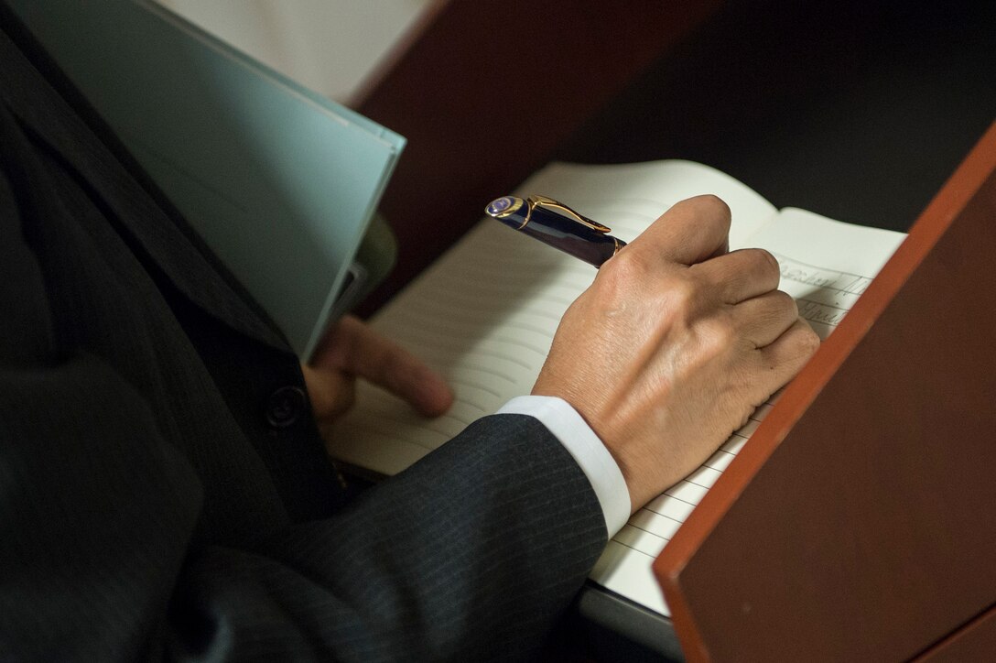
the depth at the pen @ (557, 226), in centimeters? 64.9 centimetres
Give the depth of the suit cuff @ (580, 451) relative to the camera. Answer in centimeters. 61.2 centimetres
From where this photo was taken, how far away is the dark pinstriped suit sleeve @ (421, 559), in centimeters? 58.4 centimetres
